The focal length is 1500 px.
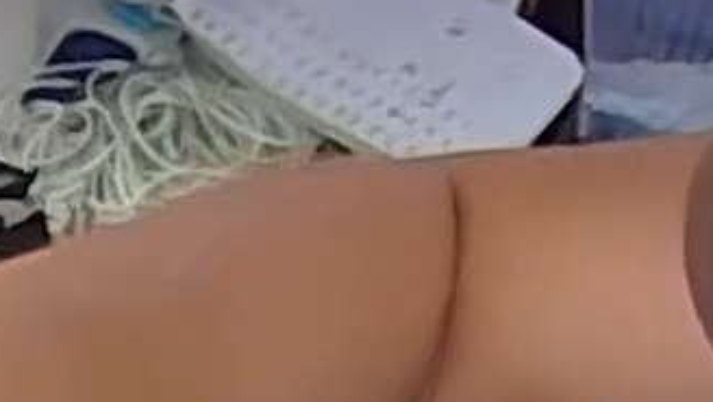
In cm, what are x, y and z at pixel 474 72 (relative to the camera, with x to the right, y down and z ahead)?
(4.4, -4.8, 56.5)

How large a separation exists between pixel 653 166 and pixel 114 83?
23.3cm

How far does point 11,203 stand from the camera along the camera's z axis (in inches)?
18.98

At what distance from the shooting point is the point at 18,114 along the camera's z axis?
51.8 centimetres

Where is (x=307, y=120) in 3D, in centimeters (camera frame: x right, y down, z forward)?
(-1.8, -2.9, 53.9)

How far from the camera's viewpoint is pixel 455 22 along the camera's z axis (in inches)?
22.92

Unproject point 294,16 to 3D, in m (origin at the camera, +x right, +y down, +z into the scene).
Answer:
(-0.023, -0.069, 0.562)

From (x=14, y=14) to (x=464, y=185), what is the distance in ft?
0.707

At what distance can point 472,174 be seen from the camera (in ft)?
1.252

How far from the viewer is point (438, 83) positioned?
1.816 feet

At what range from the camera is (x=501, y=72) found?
56.8cm

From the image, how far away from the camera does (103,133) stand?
50.9 cm

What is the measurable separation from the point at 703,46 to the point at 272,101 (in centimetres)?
69.8

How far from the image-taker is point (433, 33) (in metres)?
0.574

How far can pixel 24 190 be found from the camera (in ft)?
1.621
